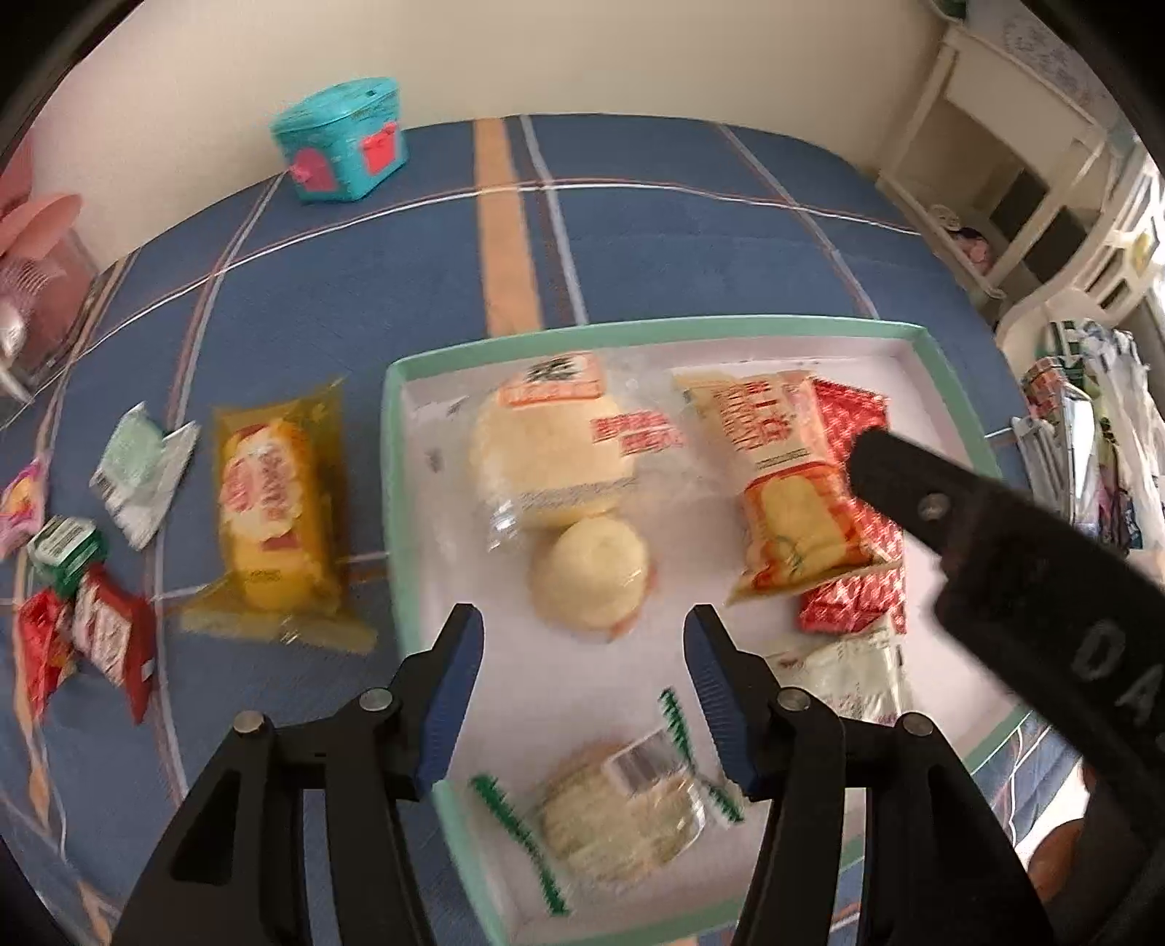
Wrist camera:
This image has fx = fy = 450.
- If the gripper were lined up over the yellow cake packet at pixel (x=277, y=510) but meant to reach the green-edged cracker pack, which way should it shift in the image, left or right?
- right
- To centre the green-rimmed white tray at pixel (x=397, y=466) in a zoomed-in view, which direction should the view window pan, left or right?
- left
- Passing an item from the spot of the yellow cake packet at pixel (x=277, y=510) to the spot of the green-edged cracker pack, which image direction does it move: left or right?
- right
